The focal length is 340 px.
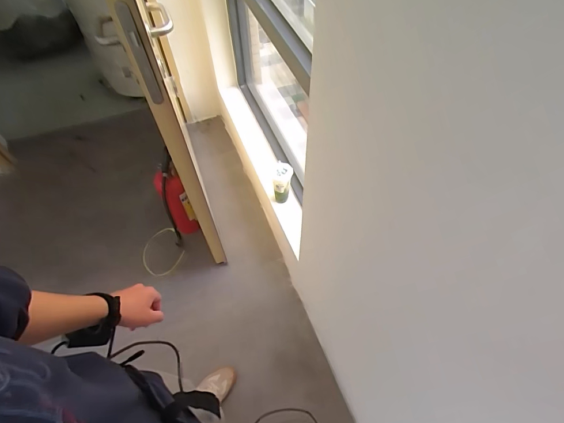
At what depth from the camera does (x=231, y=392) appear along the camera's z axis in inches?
51.29

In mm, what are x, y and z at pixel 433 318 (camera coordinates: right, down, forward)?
(673, 478, 1471)

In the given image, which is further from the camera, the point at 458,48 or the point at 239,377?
the point at 239,377

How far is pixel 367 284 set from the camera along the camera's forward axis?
1.555 metres

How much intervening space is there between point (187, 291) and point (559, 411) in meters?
1.480

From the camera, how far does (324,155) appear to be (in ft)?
4.217

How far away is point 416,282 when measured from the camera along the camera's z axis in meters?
1.505

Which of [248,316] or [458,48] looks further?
[248,316]

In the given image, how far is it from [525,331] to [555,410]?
26.5 cm

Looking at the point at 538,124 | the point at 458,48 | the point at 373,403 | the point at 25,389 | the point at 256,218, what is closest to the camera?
the point at 25,389

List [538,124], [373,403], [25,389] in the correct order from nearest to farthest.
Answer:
[25,389]
[538,124]
[373,403]

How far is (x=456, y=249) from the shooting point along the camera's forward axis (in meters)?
1.418

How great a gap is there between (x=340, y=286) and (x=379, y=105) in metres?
0.890

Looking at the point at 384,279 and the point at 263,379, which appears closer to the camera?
the point at 263,379

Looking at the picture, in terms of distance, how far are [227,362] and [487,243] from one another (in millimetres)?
1167

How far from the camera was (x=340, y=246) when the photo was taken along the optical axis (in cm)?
154.2

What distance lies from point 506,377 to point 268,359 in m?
0.932

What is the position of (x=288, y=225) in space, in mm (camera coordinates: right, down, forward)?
(29, 61, 1503)

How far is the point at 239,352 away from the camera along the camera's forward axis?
138.3 cm

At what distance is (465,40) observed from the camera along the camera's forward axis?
855 millimetres

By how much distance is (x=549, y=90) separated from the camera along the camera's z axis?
0.945 m

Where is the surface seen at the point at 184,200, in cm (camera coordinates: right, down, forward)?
(-42.4, -4.5, 148.3)

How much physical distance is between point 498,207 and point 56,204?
2253mm
